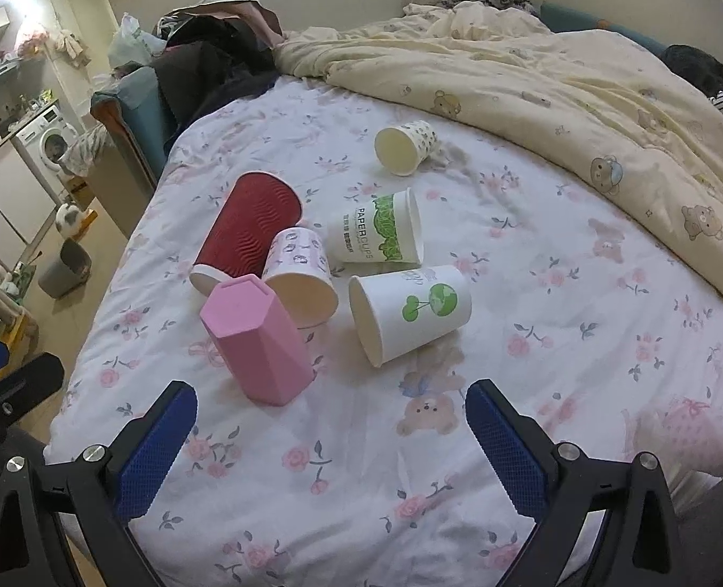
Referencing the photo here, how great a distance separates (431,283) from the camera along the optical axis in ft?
0.781

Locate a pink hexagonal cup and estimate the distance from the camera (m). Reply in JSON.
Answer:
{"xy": [259, 338], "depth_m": 0.192}

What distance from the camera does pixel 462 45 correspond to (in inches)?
24.97

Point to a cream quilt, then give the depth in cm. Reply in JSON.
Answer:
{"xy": [558, 69], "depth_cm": 52.0}

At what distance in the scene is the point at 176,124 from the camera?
0.577 m

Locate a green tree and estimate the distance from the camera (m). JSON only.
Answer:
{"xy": [414, 309], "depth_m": 0.226}

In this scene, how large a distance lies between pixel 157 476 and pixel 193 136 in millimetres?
680

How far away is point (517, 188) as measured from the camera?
14.39 inches

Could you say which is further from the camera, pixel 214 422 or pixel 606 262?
pixel 606 262

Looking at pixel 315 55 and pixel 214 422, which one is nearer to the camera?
pixel 214 422

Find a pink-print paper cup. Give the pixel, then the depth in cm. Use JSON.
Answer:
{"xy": [299, 266], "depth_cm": 25.5}

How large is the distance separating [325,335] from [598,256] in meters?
0.301

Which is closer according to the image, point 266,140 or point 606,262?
point 606,262

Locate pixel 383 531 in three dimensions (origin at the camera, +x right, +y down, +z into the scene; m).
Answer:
(0.017, 0.147, 0.164)

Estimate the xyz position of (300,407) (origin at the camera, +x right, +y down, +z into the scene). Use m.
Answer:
(-0.047, 0.091, 0.246)

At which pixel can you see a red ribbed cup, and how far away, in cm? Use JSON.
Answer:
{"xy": [248, 234], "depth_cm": 29.6}

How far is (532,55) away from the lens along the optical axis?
59.1cm

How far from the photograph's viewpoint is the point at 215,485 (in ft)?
0.650

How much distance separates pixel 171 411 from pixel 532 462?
0.345 feet

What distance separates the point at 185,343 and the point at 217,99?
0.798 meters

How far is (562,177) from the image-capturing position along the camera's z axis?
1.201 feet

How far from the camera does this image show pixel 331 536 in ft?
0.554
